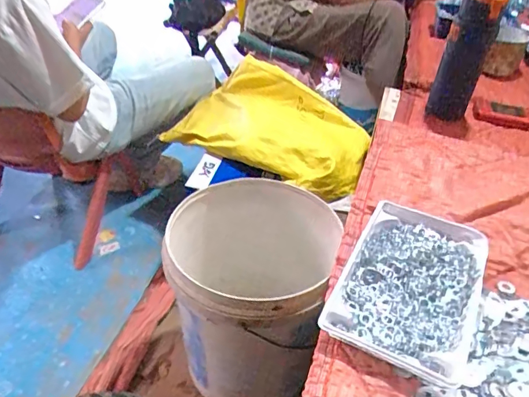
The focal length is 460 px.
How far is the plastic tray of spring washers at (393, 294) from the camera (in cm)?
56.1
